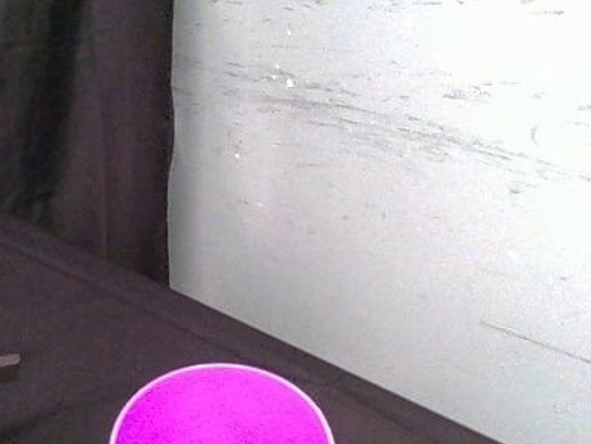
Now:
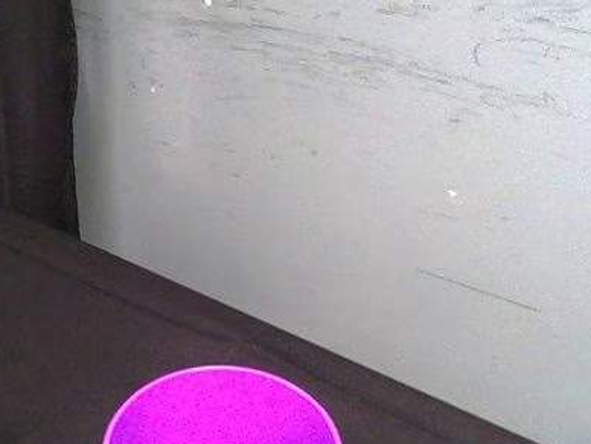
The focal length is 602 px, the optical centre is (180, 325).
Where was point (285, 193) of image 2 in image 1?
[357, 250]
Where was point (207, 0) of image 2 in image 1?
[289, 82]
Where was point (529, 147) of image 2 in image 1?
[584, 216]
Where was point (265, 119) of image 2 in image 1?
[340, 185]
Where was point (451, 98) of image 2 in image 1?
[511, 172]
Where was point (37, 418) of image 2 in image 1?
hidden
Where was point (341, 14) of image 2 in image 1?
[411, 97]
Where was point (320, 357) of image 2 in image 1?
[390, 401]
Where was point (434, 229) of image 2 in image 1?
[497, 287]
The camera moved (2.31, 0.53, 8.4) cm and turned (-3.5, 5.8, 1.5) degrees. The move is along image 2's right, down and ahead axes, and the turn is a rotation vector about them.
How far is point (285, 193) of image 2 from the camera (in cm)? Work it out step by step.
Same point in image 1: (357, 250)
Lens distortion: small
Without the rotation = (357, 250) rotated by (3.5, -5.8, -1.5) degrees = (291, 211)
Shift in y = 211 - 193 = 18 px
Pixels from centre = 211 - 325 = -114 px
Depth = (focal length * move down - pixels from centre * move ahead) / shift = (602 * 0.53 - (-114) * 8.4) / 18 = (319.06 - (-957.6)) / 18 = 1276.66 / 18 = 70.9 cm
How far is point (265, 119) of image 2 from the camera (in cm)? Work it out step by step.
Same point in image 1: (340, 185)
Lens distortion: small
Without the rotation = (340, 185) rotated by (3.5, -5.8, -1.5) degrees = (274, 146)
Shift in y = 146 - 119 = 27 px
Pixels from centre = 146 - 325 = -179 px
Depth = (focal length * move down - pixels from centre * move ahead) / shift = (602 * 0.53 - (-179) * 8.4) / 27 = (319.06 - (-1503.6)) / 27 = 1822.66 / 27 = 67.5 cm
